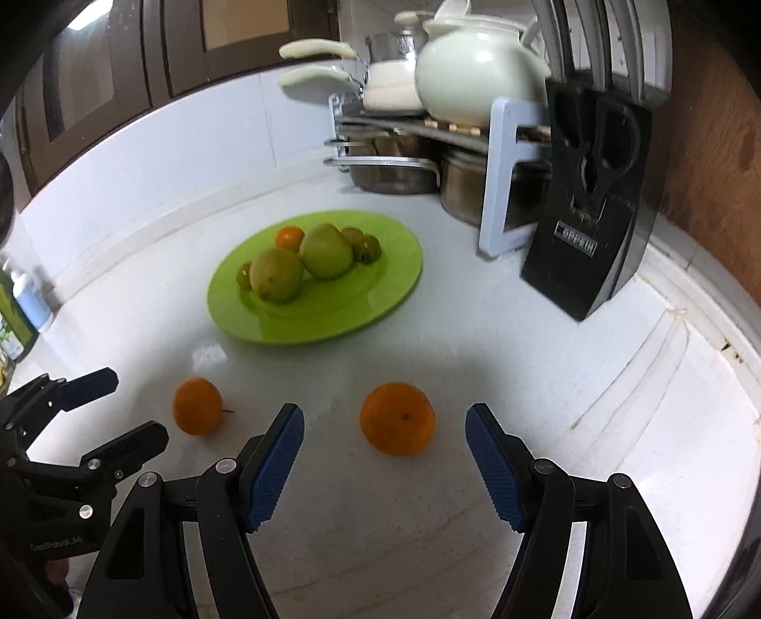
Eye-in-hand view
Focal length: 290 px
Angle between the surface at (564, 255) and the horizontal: 83°
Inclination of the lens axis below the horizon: 43°
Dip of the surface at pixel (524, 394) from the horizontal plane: 0°
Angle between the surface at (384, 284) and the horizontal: 19°
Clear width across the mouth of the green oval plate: 0.20 meters
